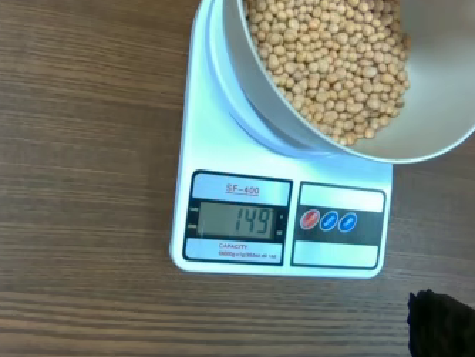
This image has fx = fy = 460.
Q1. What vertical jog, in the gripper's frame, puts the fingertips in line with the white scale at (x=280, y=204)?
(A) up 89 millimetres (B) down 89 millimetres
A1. B

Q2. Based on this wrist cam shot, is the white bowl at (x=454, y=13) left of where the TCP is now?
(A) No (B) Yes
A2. A

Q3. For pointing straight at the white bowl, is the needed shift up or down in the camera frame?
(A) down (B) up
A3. B

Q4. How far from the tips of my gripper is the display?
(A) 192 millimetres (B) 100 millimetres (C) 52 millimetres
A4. A

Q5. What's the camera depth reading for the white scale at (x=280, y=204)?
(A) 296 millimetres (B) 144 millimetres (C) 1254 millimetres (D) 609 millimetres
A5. A

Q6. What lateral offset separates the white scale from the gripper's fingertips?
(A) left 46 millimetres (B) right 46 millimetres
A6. B

